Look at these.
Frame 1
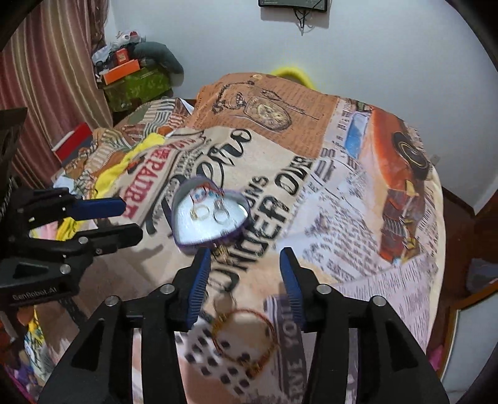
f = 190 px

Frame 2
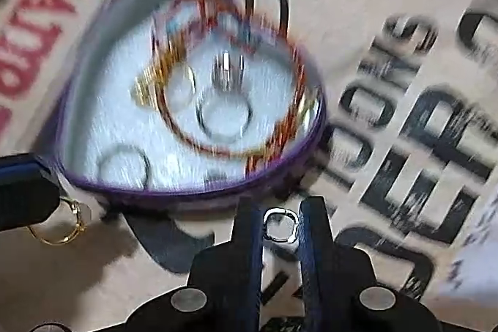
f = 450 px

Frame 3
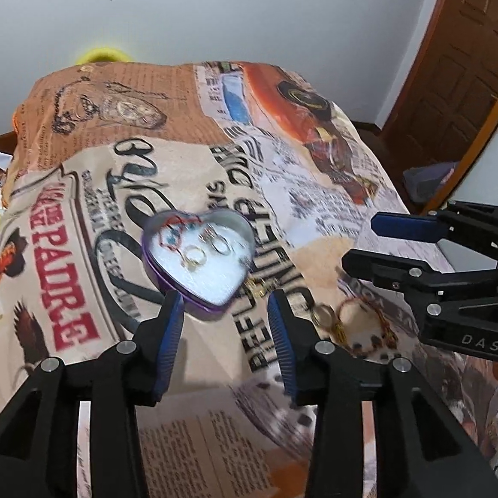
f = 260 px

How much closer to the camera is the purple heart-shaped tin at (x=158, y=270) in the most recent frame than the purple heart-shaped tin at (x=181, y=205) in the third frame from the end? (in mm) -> 42 mm
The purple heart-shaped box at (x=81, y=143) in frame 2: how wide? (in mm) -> approximately 92 mm
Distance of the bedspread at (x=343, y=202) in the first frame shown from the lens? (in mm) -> approximately 299 mm
